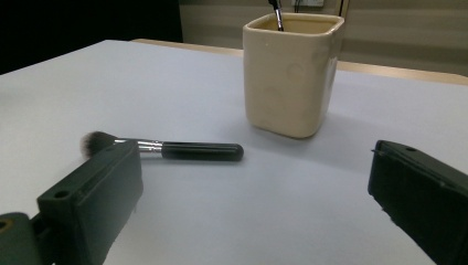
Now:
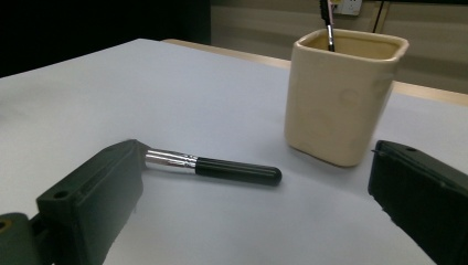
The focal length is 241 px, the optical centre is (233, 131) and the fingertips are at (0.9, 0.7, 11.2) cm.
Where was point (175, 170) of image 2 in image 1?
[143, 156]
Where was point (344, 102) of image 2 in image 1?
[291, 76]
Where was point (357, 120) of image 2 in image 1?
[304, 93]
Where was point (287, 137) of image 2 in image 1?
[248, 117]
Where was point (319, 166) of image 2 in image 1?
[279, 140]
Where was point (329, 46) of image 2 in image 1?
[279, 29]
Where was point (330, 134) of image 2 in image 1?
[284, 108]
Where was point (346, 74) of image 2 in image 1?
[288, 50]
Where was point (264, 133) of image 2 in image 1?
[228, 116]
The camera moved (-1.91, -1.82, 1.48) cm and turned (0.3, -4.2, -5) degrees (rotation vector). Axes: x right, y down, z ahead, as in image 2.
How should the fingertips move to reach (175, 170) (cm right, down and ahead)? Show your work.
In image 1: (143, 156)
Lens distortion: small
Corrected for the turn = (143, 156) rotated by (-0.3, 4.2, 5) degrees = (161, 150)
Disparity in y = 150 − 170 = -20 px
Pixels from centre = 150 − 131 = 19 px
Depth = (focal length × move down − pixels from centre × move ahead) / disparity = (241 × (-1.82) − 19 × 1.48) / (-20) = (-438.62 − 28.12) / (-20) = -466.74 / (-20) = 23.3 cm
Right of the camera = (x − centre x) × depth / focal length = (175 − 233) × 23.3 / 241 = -5.6 cm
Down from the camera = (y − centre y) × depth / focal length = (170 − 131) × 23.3 / 241 = 3.8 cm
From the fingertips = (right, down, depth) − fingertips = (-5.6, 3.8, 23.3) − (0.9, 0.7, 11.2) = (-6.5, 3.1, 12.1) cm
Between the fingers? no
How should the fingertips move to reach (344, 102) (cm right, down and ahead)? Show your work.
In image 1: (291, 76)
Lens distortion: small
Corrected for the turn = (291, 76) rotated by (-0.3, 4.2, 5) degrees = (315, 82)
Disparity in x = 315 − 344 = -29 px
Pixels from centre = 315 − 233 = 82 px
Depth = (focal length × move right − pixels from centre × move ahead) / disparity = (241 × (-1.91) − 82 × 1.48) / (-29) = (-460.31 − 121.36) / (-29) = -581.67 / (-29) = 20.1 cm
Right of the camera = (x − centre x) × depth / focal length = (344 − 233) × 20.1 / 241 = 9.3 cm
Down from the camera = (y − centre y) × depth / focal length = (102 − 131) × 20.1 / 241 = -2.4 cm
From the fingertips = (right, down, depth) − fingertips = (9.3, -2.4, 20.1) − (0.9, 0.7, 11.2) = (8.4, -3.1, 8.9) cm
Between the fingers? no
